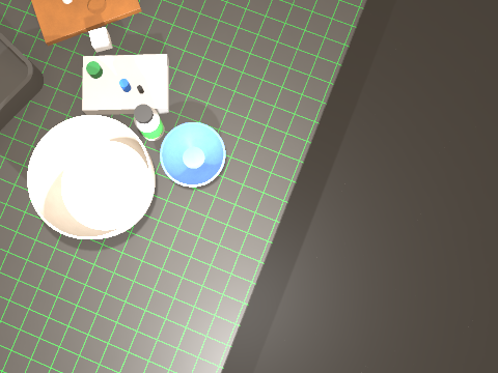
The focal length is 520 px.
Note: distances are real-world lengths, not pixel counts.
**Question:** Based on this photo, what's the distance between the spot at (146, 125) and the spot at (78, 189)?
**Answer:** 0.19 m

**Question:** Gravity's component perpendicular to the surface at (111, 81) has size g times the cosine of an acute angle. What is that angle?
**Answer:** 0°

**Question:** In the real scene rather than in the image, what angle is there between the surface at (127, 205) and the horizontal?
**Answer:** 0°

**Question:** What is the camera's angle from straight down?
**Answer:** 7°

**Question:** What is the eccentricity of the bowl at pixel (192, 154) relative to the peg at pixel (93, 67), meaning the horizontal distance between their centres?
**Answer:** 0.23 m

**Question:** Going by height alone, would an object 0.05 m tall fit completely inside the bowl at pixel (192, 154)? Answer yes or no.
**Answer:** no

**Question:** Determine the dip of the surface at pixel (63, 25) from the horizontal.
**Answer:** 0°

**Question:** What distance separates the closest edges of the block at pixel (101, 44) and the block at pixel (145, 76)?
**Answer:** 0.02 m

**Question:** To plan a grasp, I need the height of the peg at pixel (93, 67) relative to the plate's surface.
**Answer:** 0.02 m

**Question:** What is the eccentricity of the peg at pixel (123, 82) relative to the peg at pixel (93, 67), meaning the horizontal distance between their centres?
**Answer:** 0.06 m

